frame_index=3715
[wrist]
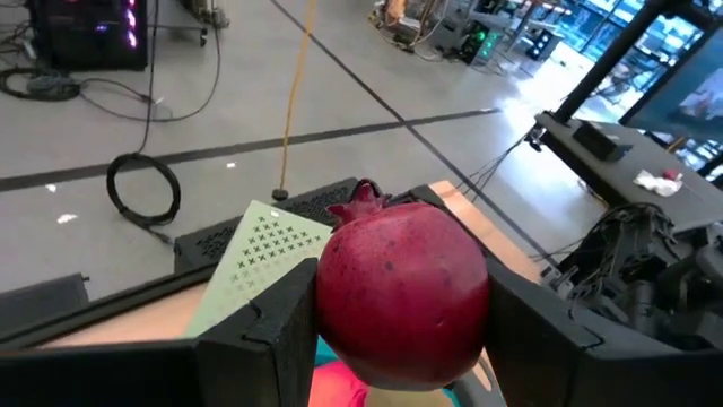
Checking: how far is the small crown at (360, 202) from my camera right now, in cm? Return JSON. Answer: {"result_cm": 11.4}
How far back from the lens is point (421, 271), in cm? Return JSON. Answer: {"result_cm": 8.5}
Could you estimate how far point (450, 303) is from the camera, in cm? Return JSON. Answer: {"result_cm": 8.4}
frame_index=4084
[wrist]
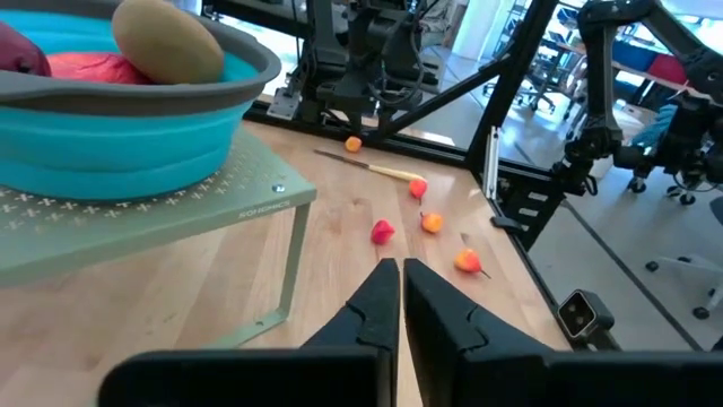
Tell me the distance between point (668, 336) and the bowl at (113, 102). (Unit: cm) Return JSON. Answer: {"result_cm": 255.2}
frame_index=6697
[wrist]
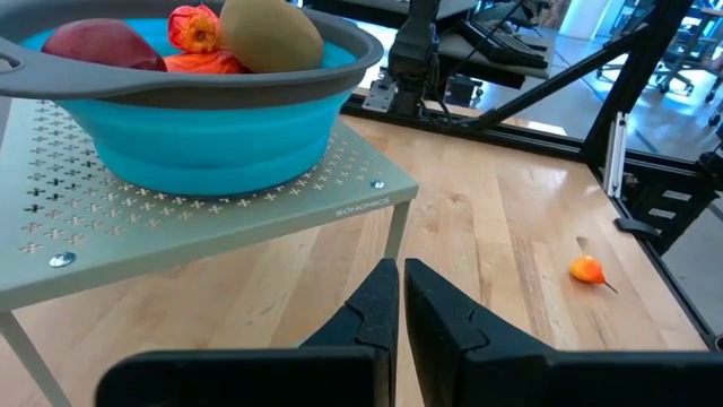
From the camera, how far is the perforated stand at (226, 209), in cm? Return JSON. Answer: {"result_cm": 20.2}
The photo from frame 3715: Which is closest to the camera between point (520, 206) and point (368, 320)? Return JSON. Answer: {"result": "point (368, 320)"}
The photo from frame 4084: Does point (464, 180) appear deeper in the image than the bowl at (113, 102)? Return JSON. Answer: {"result": true}
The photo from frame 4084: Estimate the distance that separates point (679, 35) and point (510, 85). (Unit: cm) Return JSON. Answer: {"result_cm": 28.5}
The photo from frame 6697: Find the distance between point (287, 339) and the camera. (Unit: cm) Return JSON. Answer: {"result_cm": 31.2}
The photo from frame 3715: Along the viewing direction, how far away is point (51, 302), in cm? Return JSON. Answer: {"result_cm": 80.3}
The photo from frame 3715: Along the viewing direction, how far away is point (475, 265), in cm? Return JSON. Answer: {"result_cm": 9.2}
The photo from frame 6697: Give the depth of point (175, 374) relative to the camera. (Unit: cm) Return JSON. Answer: {"result_cm": 3.6}
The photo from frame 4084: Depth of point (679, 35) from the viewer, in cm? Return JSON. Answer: {"result_cm": 63.6}
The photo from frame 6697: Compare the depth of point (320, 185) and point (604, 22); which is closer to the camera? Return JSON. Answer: {"result": "point (320, 185)"}
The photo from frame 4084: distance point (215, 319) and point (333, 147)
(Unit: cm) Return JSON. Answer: {"result_cm": 45.4}
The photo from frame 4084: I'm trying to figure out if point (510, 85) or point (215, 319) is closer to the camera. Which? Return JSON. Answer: {"result": "point (215, 319)"}
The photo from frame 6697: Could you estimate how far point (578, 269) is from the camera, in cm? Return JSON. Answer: {"result_cm": 41.6}
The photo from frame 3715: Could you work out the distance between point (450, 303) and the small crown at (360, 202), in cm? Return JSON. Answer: {"result_cm": 4.3}
